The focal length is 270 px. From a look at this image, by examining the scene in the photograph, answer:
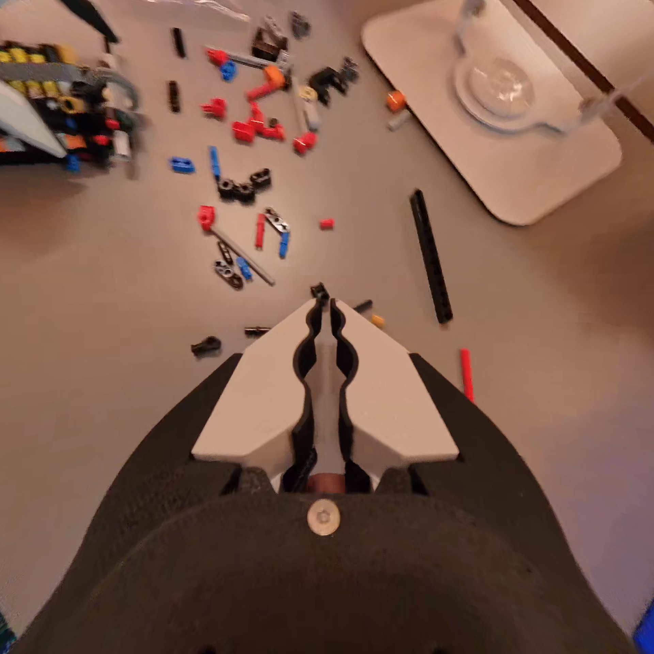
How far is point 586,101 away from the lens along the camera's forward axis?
8.92 inches

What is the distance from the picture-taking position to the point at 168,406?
0.158 m

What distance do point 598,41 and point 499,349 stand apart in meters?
0.369

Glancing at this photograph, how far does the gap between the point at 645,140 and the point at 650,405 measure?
25.7 centimetres

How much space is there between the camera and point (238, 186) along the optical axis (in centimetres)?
18.6

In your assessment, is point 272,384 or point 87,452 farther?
point 87,452

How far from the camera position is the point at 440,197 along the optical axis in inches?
8.57

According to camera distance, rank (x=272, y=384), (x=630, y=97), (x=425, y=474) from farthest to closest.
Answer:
(x=630, y=97) → (x=272, y=384) → (x=425, y=474)

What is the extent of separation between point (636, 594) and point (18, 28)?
55.9 cm

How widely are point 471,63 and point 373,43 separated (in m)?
0.089

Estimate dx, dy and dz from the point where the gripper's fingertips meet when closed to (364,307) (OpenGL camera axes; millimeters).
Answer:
(25, -2, -33)

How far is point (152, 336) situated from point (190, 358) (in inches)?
1.04

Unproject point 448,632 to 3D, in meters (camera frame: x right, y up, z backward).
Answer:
(0.017, -0.042, -0.038)

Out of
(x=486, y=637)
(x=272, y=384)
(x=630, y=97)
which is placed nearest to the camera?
(x=486, y=637)

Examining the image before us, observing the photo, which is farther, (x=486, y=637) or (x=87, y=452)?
(x=87, y=452)

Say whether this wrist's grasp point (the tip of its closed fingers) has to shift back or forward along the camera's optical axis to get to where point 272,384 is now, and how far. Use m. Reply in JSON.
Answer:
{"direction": "back", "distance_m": 0.070}

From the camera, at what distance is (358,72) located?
22.5 centimetres

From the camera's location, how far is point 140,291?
0.169 metres

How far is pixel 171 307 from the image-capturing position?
17.0 cm

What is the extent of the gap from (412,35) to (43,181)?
0.316 metres

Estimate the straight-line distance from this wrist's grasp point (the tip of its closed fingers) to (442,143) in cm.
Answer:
18.1

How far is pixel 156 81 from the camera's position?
202mm

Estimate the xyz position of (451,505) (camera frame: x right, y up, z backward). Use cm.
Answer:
(2.5, -3.6, -5.5)

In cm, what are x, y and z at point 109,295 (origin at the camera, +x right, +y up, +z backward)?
(-13.2, 1.9, -16.6)

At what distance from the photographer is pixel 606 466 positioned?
0.615ft

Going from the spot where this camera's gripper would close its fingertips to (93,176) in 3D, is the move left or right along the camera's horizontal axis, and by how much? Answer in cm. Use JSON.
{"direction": "left", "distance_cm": 15.4}

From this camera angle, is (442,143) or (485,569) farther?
(442,143)
